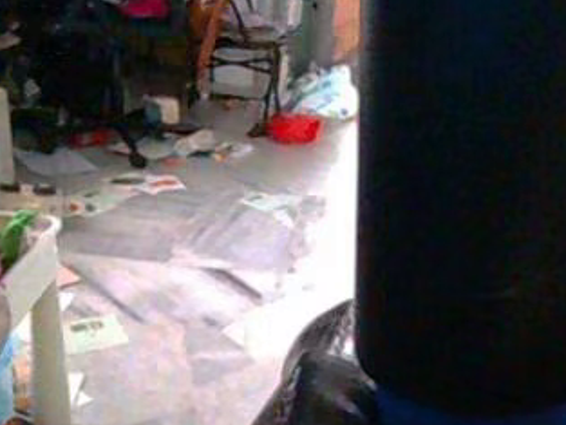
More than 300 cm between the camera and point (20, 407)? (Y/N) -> N
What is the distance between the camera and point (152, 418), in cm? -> 131.9 cm
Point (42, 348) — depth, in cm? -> 118.6 cm
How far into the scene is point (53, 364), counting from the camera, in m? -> 1.201 m
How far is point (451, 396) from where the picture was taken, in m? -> 0.064 m
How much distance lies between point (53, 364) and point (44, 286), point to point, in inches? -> 5.9 in
